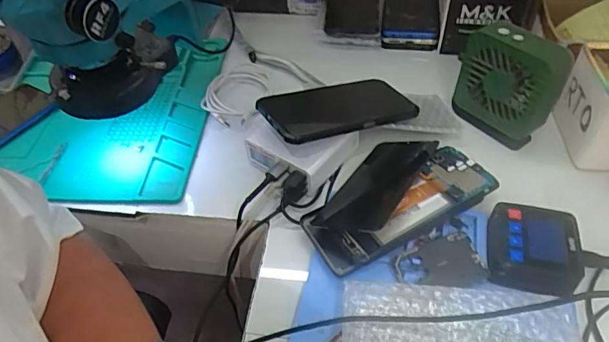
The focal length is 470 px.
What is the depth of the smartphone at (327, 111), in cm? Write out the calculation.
Edge pixels: (267, 122), (408, 98)
Actual size across the view ≈ 15.1 cm
Size in pixels = √((408 − 267)² + (122 − 98)²) = 143 px
Depth = focal length × actual size / size in pixels = 470 × 15.1 / 143 = 49.6 cm
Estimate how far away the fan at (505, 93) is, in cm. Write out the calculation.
Edge pixels: (529, 30), (483, 132)
Actual size across the view ≈ 11.9 cm
Size in pixels = √((529 − 483)² + (132 − 30)²) = 112 px
Depth = focal length × actual size / size in pixels = 470 × 11.9 / 112 = 49.9 cm
